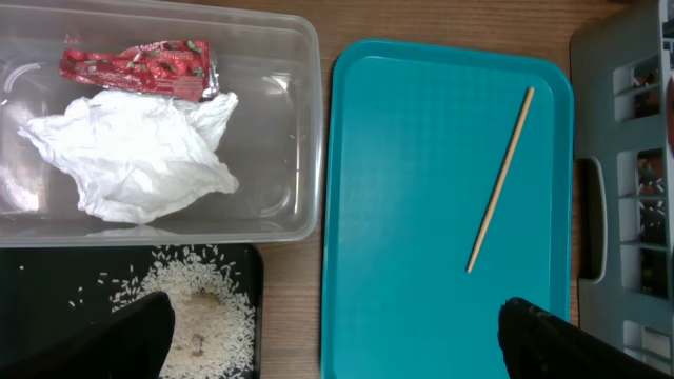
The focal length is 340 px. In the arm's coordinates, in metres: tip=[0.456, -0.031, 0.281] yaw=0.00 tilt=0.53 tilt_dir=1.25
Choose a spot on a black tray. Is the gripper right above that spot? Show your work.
Black tray: pixel (40, 320)
Going straight down, the gripper lands at: (292, 239)
Offset right in the image ≈ -0.241 m
Offset up in the image ≈ -0.086 m
Image right, in the arm's axes = (cos(yaw), sin(yaw)) = (cos(0.00), sin(0.00)) = (1.000, 0.000)
Image up, in the arm's axes = (-sin(yaw), cos(yaw)) = (0.000, 1.000)
Move = offset right · image right + offset up · image up = -0.241 · (1.000, 0.000) + (-0.086) · (0.000, 1.000) = (-0.241, -0.086) m
New position = tip + move = (0.456, -0.031) + (-0.241, -0.086) = (0.215, -0.117) m
Length of the move = √((-0.241)² + (-0.086)²) = 0.256 m
Lined up (within 0.02 m)? 0.256 ≥ 0.02, so no
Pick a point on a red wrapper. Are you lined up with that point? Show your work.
Red wrapper: pixel (162, 67)
Going straight down, the gripper lands at: (292, 239)
Offset right in the image ≈ -0.122 m
Offset up in the image ≈ 0.158 m
Image right, in the arm's axes = (cos(yaw), sin(yaw)) = (cos(0.00), sin(0.00)) = (1.000, 0.000)
Image up, in the arm's axes = (-sin(yaw), cos(yaw)) = (0.000, 1.000)
Move = offset right · image right + offset up · image up = -0.122 · (1.000, 0.000) + 0.158 · (0.000, 1.000) = (-0.122, 0.158) m
New position = tip + move = (0.456, -0.031) + (-0.122, 0.158) = (0.334, 0.127) m
Length of the move = √((-0.122)² + 0.158²) = 0.200 m
Lined up (within 0.02 m)? 0.200 ≥ 0.02, so no
